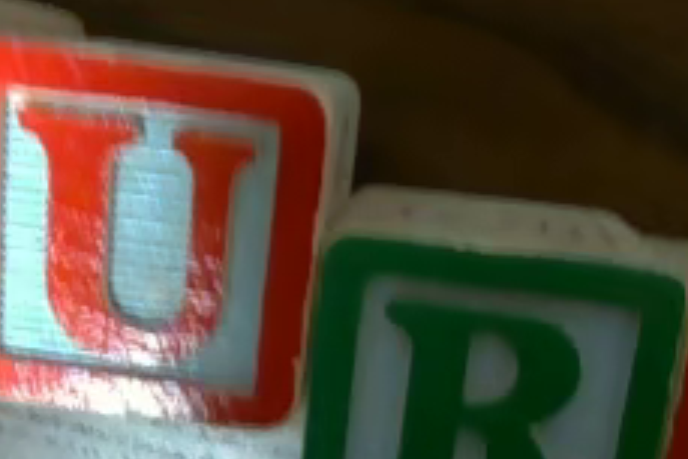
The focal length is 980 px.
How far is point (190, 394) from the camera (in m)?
0.083
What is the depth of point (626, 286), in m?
0.078
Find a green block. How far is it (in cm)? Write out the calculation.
Position in the image: (494, 358)
Endpoints: (311, 390), (663, 433)
Span in pixels = √((663 − 311)² + (433 − 390)²) = 355 px
True span ≈ 3.0 cm
Distance = focal length × true span / span in pixels = 980 × 3.0 / 355 = 8.3 cm
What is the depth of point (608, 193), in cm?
10.6
